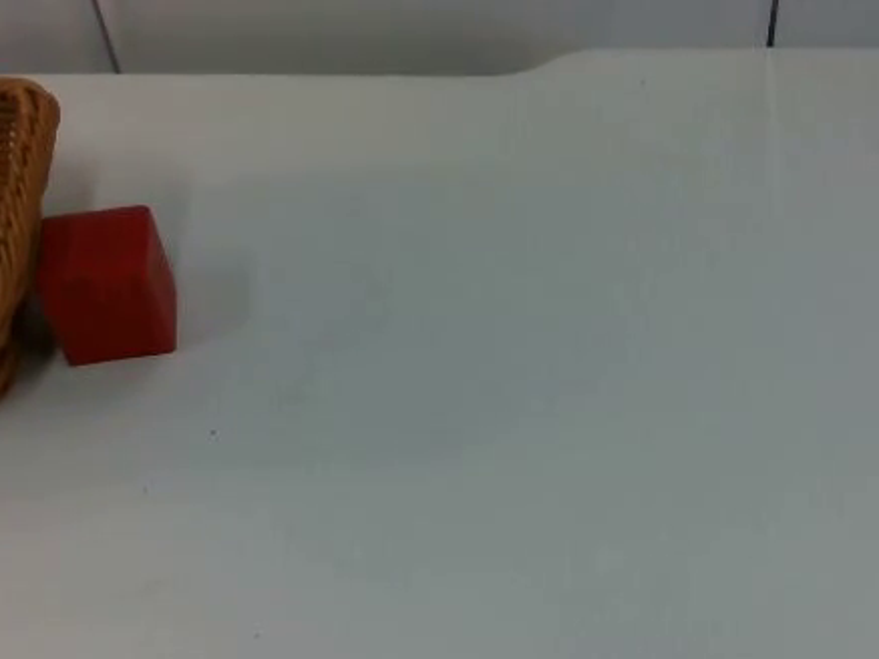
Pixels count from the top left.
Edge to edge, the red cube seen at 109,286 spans 6.1 centimeters.
